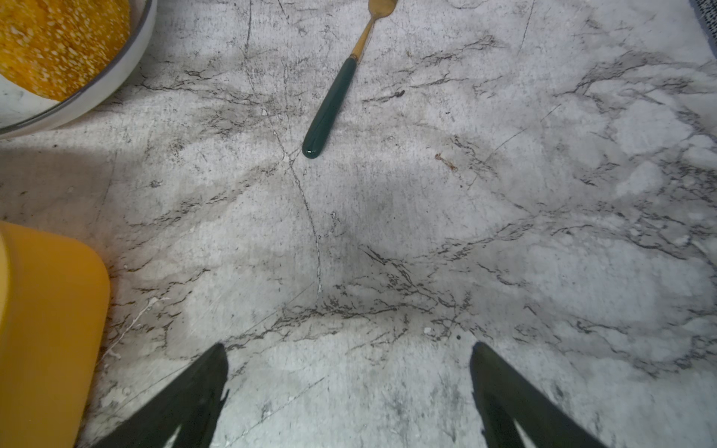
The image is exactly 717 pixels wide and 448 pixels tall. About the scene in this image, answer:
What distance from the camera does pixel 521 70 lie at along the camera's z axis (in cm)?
20.8

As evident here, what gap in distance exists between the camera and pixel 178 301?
0.17 m

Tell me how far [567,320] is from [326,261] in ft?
0.53

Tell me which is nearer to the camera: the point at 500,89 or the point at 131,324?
the point at 131,324

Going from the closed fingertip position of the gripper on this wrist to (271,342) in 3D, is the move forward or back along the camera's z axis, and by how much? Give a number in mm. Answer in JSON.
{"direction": "forward", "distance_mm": 66}

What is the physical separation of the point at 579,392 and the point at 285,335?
0.601 ft

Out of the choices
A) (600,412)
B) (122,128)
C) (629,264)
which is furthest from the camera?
(122,128)

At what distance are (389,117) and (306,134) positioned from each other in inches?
2.62

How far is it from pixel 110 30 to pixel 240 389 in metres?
0.25

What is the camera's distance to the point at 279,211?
182 millimetres

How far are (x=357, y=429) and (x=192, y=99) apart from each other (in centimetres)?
25.3

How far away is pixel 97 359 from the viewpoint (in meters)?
0.16

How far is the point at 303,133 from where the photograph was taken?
19.6cm

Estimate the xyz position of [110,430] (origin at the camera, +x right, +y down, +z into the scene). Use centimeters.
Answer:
(-14.4, 12.0, 15.1)

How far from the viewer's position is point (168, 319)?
16.6cm

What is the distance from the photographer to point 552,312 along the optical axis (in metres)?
0.16

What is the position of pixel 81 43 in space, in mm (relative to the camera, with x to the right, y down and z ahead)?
(-176, -107, 164)

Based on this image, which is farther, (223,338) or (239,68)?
(239,68)

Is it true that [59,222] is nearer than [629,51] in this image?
Yes

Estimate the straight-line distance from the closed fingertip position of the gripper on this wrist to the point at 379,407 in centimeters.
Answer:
8.2

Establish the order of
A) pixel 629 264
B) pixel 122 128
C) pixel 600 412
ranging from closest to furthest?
1. pixel 600 412
2. pixel 629 264
3. pixel 122 128

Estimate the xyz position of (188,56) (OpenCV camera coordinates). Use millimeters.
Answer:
(-138, -129, 215)

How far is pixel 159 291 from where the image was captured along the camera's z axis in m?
0.17

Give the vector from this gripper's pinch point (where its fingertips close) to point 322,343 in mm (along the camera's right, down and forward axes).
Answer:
(-18, 24, 66)

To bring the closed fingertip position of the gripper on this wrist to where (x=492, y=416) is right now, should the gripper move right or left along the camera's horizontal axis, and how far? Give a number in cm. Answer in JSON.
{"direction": "right", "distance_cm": 4.7}

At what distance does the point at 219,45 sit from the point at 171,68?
1.73 inches

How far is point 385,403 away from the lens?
15.2cm
